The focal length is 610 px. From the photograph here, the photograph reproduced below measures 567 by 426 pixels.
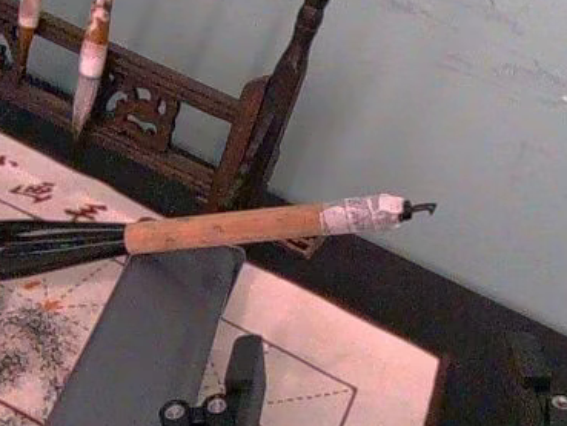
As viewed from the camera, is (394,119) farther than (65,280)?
Yes

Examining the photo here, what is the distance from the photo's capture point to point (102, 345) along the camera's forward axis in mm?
225

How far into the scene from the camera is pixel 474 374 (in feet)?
1.18

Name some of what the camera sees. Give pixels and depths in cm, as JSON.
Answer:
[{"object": "brush", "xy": [209, 231], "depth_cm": 25.0}]

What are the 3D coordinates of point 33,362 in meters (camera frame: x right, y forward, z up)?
(-0.109, 0.286, -0.065)

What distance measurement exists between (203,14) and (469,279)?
0.27 metres

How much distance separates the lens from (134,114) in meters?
0.34

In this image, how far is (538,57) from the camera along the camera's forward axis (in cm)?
35.6

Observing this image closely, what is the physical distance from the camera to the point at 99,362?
0.721 ft

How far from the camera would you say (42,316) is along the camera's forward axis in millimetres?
308

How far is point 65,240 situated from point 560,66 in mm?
294

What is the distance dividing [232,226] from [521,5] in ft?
0.77

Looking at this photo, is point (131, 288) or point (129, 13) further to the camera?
point (129, 13)

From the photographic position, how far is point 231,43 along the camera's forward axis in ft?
1.42

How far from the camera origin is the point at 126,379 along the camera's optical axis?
0.22 metres

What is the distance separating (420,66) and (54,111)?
0.734 feet

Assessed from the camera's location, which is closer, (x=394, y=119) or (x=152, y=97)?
(x=152, y=97)

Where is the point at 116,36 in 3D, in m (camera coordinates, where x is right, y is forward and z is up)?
(-0.127, 0.469, 0.136)
